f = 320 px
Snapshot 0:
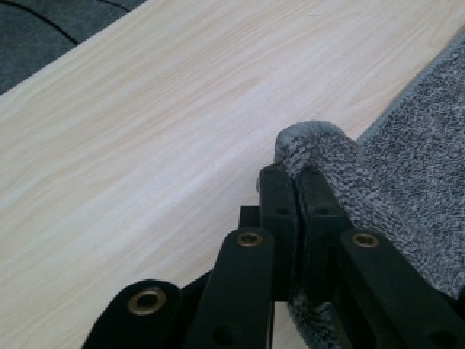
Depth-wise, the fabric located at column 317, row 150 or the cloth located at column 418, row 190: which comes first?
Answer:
the fabric
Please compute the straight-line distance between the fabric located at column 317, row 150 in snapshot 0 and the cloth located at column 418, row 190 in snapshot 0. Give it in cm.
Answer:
9.8cm
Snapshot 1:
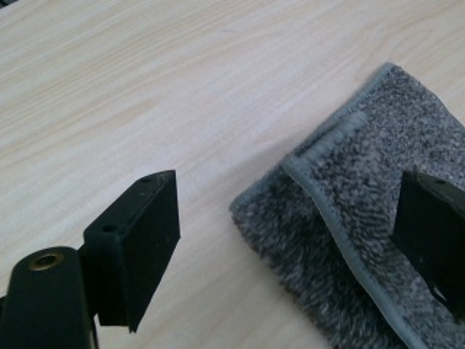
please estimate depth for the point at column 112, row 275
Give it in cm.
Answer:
7.0cm
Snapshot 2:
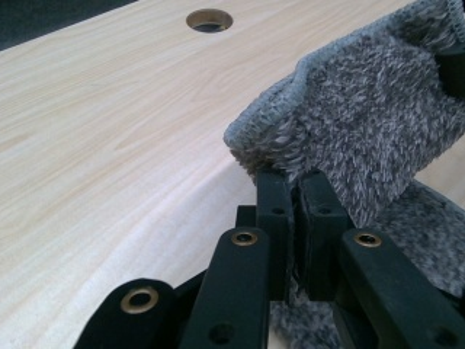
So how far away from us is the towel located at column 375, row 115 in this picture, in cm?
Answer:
12.7cm
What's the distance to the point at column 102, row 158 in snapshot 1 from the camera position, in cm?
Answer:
18.9cm
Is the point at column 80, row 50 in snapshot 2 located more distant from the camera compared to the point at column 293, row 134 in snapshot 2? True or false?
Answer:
true
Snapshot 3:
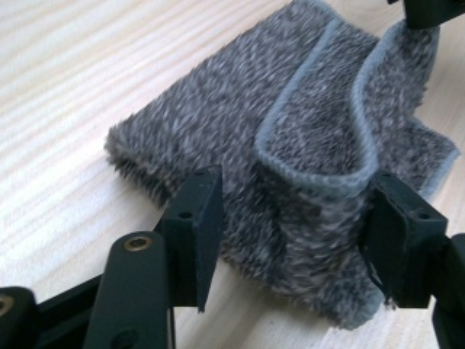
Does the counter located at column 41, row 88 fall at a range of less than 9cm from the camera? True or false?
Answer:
false
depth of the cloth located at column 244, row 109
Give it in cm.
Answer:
13.8cm
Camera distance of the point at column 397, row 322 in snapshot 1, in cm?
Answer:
14.1cm
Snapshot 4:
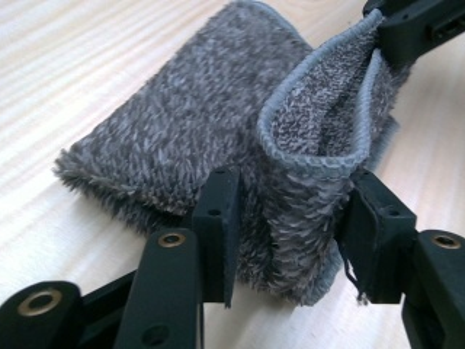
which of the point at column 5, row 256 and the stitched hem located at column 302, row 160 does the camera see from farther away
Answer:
the point at column 5, row 256
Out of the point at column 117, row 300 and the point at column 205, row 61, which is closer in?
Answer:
the point at column 117, row 300
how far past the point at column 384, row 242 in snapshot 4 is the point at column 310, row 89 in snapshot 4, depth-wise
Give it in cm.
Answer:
5.5cm
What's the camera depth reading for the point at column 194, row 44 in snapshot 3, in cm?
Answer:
19.3cm
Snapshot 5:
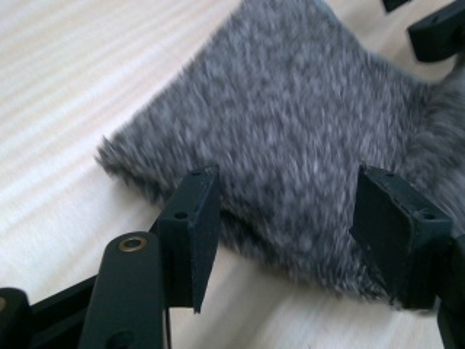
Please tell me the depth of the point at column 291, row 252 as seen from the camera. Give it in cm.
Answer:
12.7cm
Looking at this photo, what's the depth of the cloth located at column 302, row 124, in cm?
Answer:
15.5cm
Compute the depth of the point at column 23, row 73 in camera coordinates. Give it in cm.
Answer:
16.3cm
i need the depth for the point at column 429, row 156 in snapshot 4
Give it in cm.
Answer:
19.4cm
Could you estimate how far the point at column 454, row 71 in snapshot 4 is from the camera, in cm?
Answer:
25.1cm
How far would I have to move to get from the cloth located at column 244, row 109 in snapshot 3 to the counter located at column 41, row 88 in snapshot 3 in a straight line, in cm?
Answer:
9.9cm
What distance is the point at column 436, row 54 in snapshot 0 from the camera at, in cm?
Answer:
20.7cm
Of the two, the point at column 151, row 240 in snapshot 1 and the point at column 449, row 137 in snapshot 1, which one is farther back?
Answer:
the point at column 449, row 137 in snapshot 1
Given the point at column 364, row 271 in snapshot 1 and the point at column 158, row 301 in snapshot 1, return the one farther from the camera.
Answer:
the point at column 158, row 301 in snapshot 1
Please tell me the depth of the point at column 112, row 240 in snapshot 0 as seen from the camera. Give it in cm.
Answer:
21.6cm
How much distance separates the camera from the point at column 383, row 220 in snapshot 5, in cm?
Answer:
8.1cm
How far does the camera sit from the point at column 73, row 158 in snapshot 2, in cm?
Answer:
23.2cm
